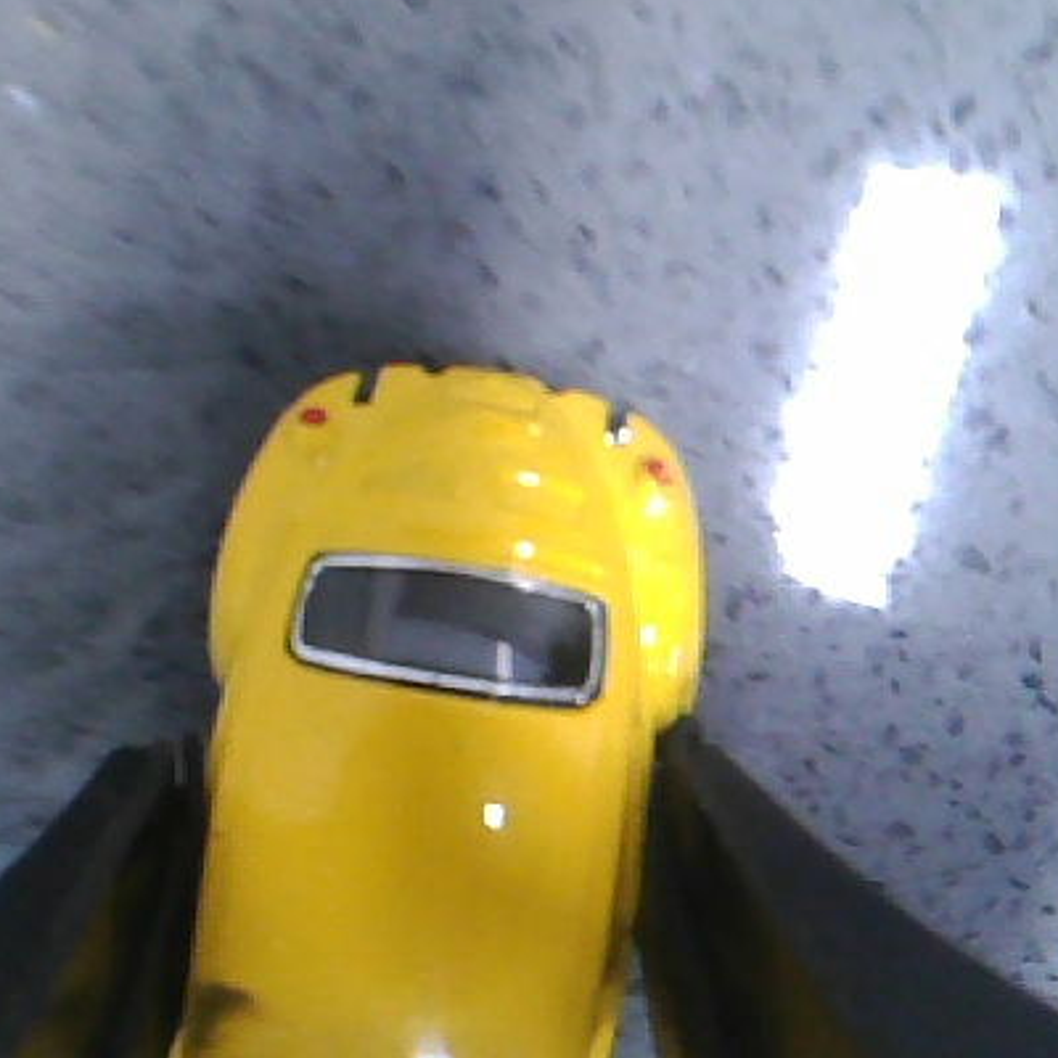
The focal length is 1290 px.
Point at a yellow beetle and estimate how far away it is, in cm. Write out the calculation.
Pixel: (461, 604)
Edge pixels: (211, 784), (638, 841)
Size in pixels = sqrt((638 - 211)**2 + (841 - 784)**2) = 431 px
Physical size ~ 3.6 cm
Depth = focal length * physical size / size in pixels = 1290 * 3.6 / 431 = 10.8 cm
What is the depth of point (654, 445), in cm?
12.5
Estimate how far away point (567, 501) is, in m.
0.113
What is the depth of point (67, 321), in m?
0.151
